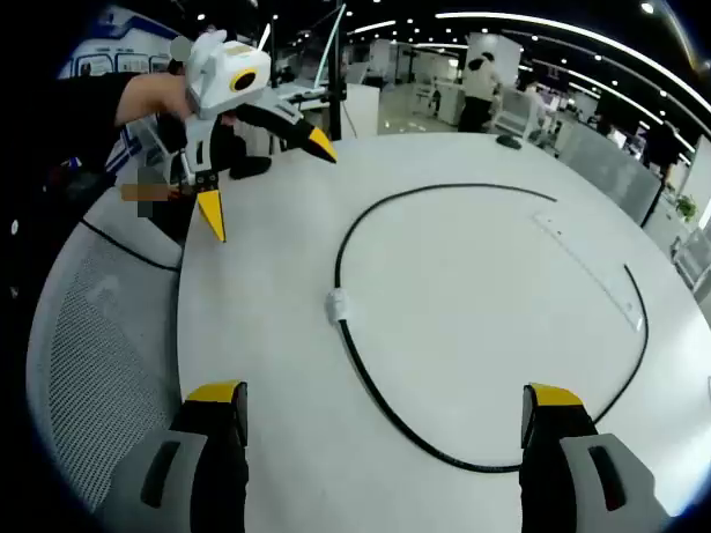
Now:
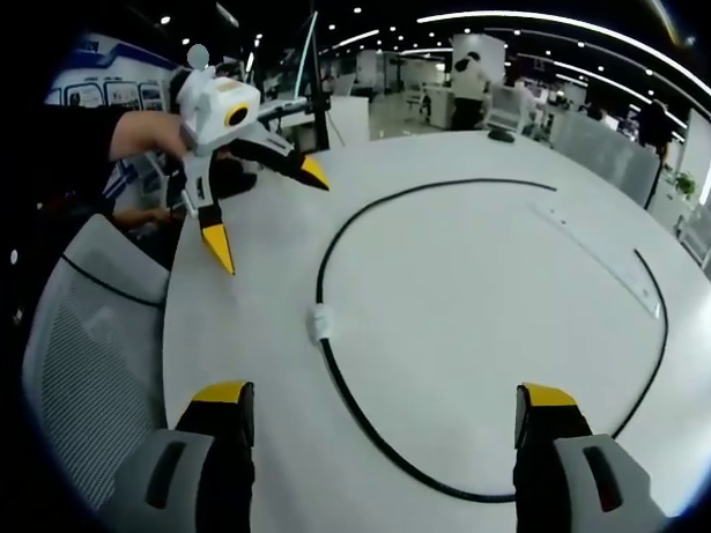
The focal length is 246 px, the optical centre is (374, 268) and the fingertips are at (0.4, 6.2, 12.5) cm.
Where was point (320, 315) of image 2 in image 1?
[338, 298]
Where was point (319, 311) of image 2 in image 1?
[338, 295]
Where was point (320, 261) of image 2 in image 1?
[338, 249]
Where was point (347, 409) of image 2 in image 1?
[362, 384]
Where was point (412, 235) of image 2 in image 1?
[423, 229]
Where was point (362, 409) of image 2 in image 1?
[376, 386]
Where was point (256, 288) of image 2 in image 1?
[271, 270]
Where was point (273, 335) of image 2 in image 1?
[292, 316]
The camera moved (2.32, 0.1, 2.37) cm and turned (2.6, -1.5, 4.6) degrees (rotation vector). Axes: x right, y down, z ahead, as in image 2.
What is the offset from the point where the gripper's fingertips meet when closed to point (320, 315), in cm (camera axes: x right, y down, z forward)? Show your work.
Same point in image 1: (338, 298)
Lens distortion: too large to triangulate
Estimated depth ~ 21.5 cm
Right of the camera ~ -4.9 cm
Down from the camera ~ 4.3 cm
Offset = (right, down, depth) - fingertips = (-4.9, 4.3, 21.5) - (0.4, 6.2, 12.5) = (-5.3, -1.9, 9.0) cm
Between the fingers? no
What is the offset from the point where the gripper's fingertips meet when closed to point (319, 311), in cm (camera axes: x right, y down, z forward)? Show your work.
Same point in image 1: (338, 295)
Lens distortion: small
Without the rotation = (338, 295) rotated by (-2.6, 1.5, -4.6) degrees = (347, 309)
Disparity in x = 347 - 319 = 28 px
Pixels from centre = 347 - 374 = -27 px
Depth = (focal length * move right - pixels from centre * move ahead) / disparity = (246 * 2.32 - (-27) * 2.37) / 28 = (570.72 - (-63.99)) / 28 = 634.71 / 28 = 22.7 cm
Right of the camera ~ -5.2 cm
Down from the camera ~ 4.1 cm
Offset = (right, down, depth) - fingertips = (-5.2, 4.1, 22.7) - (0.4, 6.2, 12.5) = (-5.6, -2.1, 10.2) cm
Between the fingers? no
